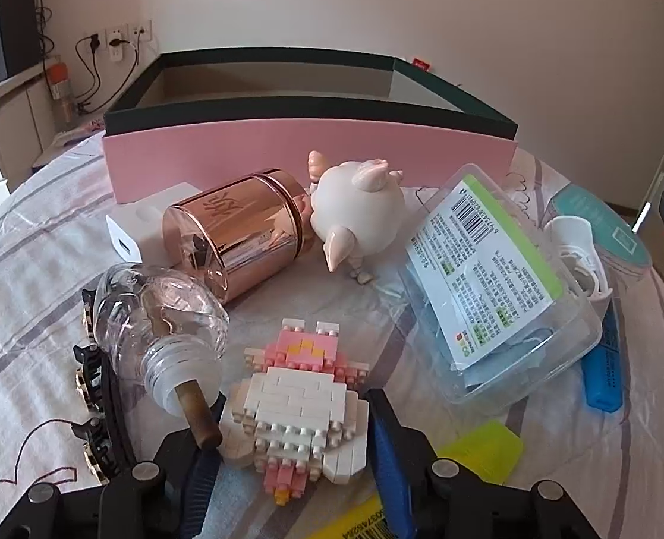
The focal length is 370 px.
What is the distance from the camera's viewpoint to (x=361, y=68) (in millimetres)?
403

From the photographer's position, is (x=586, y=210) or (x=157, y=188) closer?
(x=586, y=210)

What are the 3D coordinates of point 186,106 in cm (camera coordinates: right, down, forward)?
(-7.9, -9.4, 18.0)

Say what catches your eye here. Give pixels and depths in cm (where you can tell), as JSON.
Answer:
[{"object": "pink box", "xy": [305, 145]}, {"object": "striped bedspread", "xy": [2, 284], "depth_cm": 13.6}]

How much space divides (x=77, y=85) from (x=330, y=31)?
3.151ft

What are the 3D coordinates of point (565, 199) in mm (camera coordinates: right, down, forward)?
(129, -41, 170)

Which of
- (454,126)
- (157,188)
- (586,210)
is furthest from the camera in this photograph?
(454,126)

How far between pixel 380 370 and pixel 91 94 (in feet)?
4.77

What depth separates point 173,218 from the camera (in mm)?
139

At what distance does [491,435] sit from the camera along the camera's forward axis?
3.97 inches

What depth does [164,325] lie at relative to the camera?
0.339 ft

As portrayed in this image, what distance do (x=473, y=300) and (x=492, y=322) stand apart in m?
0.01

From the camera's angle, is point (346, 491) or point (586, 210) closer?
point (346, 491)

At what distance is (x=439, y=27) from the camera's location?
1.24 m

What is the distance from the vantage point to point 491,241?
12.2 cm

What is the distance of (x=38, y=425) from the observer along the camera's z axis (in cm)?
9.2

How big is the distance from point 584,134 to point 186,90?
2288mm

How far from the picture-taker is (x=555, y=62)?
139.7cm
